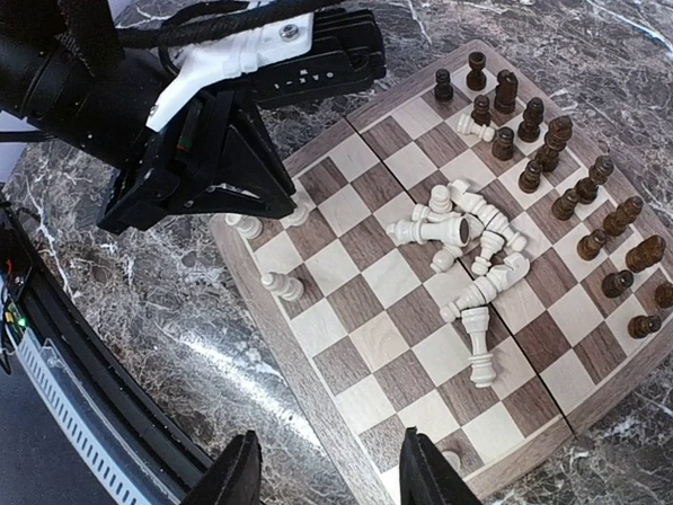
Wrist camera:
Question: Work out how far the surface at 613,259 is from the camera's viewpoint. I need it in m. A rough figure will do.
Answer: 0.22 m

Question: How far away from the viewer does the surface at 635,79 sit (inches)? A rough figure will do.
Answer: 10 in

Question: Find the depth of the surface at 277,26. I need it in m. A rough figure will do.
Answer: 0.12 m

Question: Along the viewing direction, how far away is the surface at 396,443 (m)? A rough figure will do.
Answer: 0.23 m

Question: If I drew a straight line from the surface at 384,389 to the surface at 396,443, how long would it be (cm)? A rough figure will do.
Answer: 4 cm

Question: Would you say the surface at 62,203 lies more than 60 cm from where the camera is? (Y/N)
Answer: N

